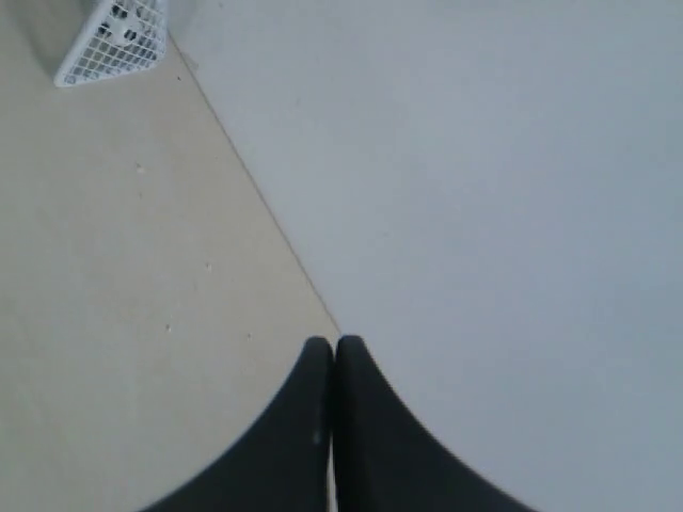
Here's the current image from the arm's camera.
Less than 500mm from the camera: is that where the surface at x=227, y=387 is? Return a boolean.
True
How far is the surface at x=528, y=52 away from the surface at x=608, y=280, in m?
I get 0.138m.
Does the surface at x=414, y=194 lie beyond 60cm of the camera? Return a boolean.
False
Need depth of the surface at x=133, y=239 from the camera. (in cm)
Somewhere near 37.8cm.
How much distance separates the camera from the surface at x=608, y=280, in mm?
It's about 309mm away.
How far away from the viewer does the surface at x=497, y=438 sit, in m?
It's roughly 0.409m from the lens.
